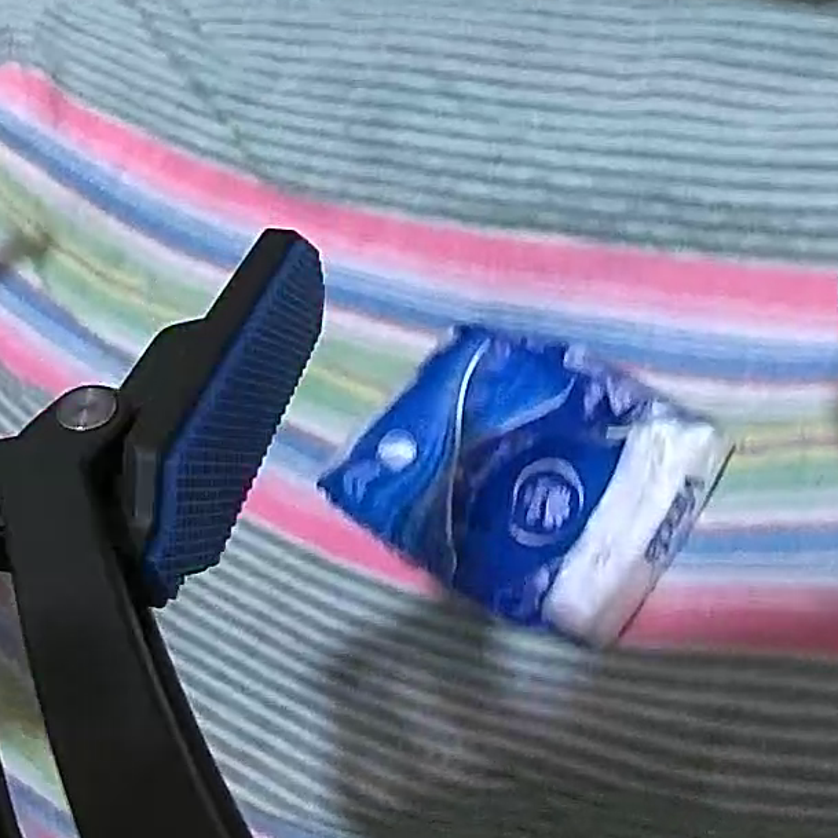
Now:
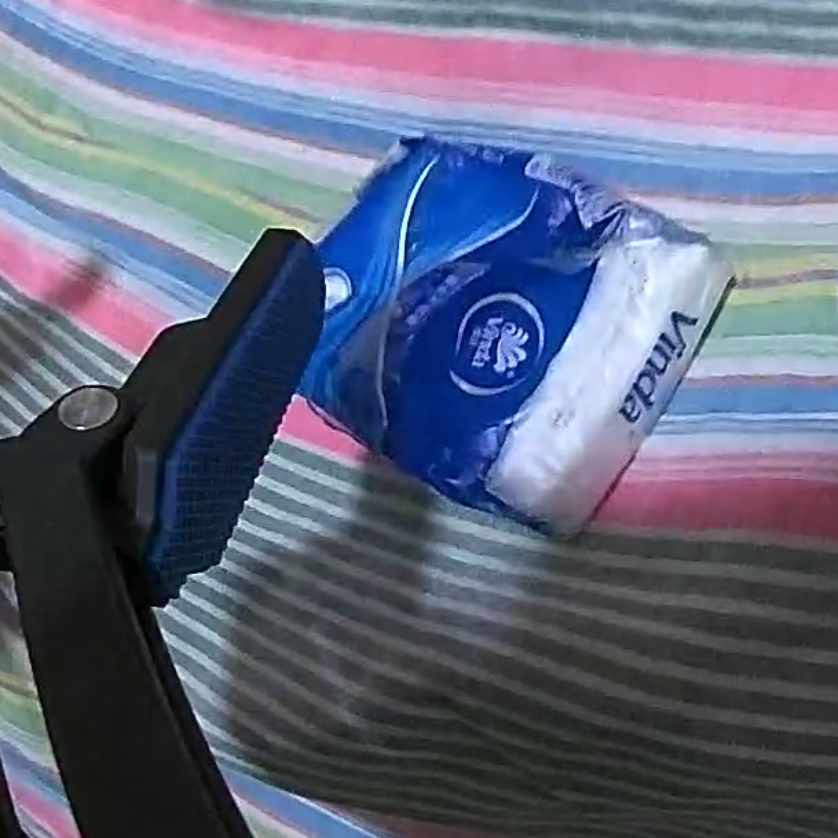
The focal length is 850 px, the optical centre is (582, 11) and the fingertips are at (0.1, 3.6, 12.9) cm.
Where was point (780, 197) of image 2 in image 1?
[774, 380]
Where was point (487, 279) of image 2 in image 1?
[535, 449]
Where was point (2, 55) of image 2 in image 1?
[67, 211]
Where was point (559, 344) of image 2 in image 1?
[595, 504]
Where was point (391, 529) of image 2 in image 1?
[459, 645]
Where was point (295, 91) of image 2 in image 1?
[352, 270]
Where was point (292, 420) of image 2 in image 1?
[367, 550]
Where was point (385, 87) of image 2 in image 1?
[436, 275]
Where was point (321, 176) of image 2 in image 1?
[381, 346]
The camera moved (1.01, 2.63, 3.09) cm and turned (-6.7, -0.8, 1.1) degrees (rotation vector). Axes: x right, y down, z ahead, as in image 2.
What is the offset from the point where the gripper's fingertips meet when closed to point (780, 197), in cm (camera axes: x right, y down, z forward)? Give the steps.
Match in image 1: (774, 380)
Lens distortion: too large to triangulate
Depth by eye ≈ 14.7 cm
Right of the camera ≈ 3.6 cm
Down from the camera ≈ 3.3 cm
From the fingertips = (right, down, depth) − fingertips = (3.6, 3.3, 14.7) − (0.1, 3.6, 12.9) = (3.5, -0.3, 1.8) cm
Between the fingers? no
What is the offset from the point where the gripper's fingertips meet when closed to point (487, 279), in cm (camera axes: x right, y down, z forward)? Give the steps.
Match in image 1: (535, 449)
Lens distortion: noticeable, but triangulation still works here
Corrected for the turn = (535, 449) rotated by (6.7, 0.8, -1.1) degrees = (556, 330)
Disparity in x = 556 − 487 = 69 px
Pixels from centre = 556 − 582 = -26 px
Depth = (focal length × move right − pixels from centre × move ahead) / disparity = (850 × 1.01 − (-26) × 3.09) / 69 = (858.5 − (-80.34)) / 69 = 938.84 / 69 = 13.6 cm
Right of the camera ≈ -1.6 cm
Down from the camera ≈ 4.5 cm
From the fingertips = (right, down, depth) − fingertips = (-1.6, 4.5, 13.6) − (0.1, 3.6, 12.9) = (-1.7, 0.9, 0.7) cm
Between the fingers? yes
